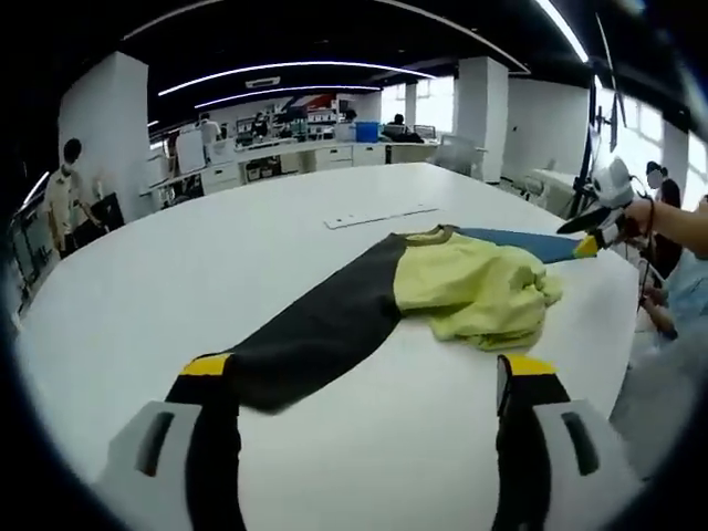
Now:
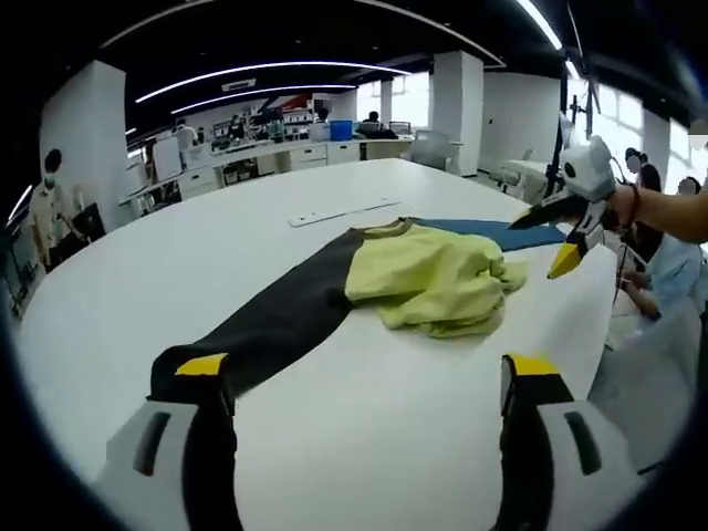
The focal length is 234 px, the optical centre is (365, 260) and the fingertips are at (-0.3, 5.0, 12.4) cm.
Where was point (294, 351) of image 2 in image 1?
[345, 360]
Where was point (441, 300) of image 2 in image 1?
[492, 313]
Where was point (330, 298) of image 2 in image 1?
[382, 306]
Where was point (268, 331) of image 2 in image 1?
[312, 338]
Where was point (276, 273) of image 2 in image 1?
[316, 277]
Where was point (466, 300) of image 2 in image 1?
[516, 313]
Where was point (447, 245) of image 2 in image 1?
[496, 257]
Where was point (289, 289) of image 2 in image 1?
[333, 294]
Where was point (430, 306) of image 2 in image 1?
[482, 319]
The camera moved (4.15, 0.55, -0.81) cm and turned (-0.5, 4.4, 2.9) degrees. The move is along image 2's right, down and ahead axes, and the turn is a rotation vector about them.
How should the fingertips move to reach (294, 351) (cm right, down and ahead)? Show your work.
Match in image 1: (345, 360)
Lens distortion: too large to triangulate
Estimated depth: about 22.8 cm
Right of the camera: about -7.5 cm
Down from the camera: about 9.7 cm
Offset = (right, down, depth) - fingertips = (-7.5, 9.7, 22.8) - (-0.3, 5.0, 12.4) = (-7.2, 4.7, 10.4) cm
Would the fingertips close on that exact spot? no
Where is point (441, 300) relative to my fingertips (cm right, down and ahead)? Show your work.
Match in image 1: (492, 313)
Lens distortion: too large to triangulate
Estimated depth: about 24.5 cm
Right of the camera: about 8.3 cm
Down from the camera: about 4.4 cm
Offset = (right, down, depth) - fingertips = (8.3, 4.4, 24.5) - (-0.3, 5.0, 12.4) = (8.6, -0.6, 12.1) cm
Would the fingertips close on that exact spot? no
